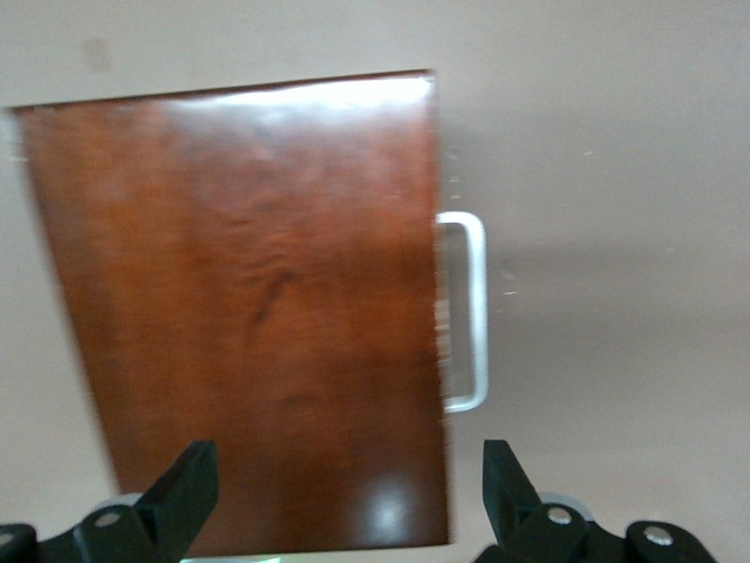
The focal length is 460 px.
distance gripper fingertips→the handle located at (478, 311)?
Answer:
about 0.376 meters
